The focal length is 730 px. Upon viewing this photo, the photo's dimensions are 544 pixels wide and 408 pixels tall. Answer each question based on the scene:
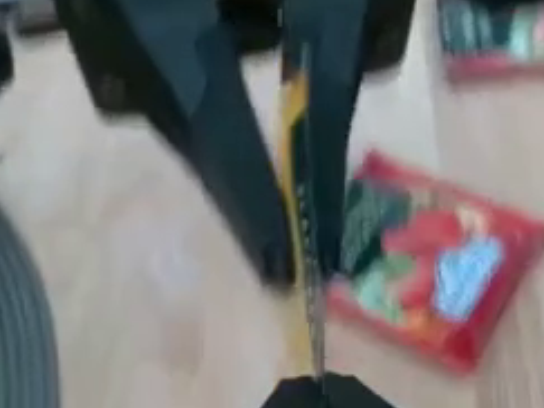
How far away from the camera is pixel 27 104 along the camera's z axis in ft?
1.183

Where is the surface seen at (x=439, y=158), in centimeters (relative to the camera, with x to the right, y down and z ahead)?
(6.6, -1.8, 29.3)

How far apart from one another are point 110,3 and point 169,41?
1.6 cm

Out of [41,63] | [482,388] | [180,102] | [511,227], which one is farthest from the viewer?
[41,63]

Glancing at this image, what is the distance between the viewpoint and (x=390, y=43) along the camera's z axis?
16.7cm

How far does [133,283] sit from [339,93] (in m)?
0.176

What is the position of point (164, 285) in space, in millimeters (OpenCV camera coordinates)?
(-43, 32, 283)

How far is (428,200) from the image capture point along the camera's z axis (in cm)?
27.9

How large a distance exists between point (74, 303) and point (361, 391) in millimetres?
211

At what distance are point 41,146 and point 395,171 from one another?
0.166 metres

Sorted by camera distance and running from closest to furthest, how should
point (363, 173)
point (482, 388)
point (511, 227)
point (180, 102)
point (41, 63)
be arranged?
point (180, 102) < point (482, 388) < point (511, 227) < point (363, 173) < point (41, 63)

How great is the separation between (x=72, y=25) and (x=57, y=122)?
207mm

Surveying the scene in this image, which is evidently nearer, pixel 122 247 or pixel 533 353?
pixel 533 353

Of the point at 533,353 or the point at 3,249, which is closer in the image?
the point at 533,353

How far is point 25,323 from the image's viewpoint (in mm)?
283

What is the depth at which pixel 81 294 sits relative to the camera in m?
0.288

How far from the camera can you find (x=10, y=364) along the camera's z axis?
27.3cm

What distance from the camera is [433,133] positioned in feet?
0.985

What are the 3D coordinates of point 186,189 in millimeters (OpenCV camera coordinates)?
(-36, -6, 308)

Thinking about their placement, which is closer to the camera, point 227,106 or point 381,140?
point 227,106

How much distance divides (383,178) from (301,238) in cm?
16.9

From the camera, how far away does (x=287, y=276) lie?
124 mm

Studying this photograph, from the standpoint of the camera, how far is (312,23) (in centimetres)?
13.6
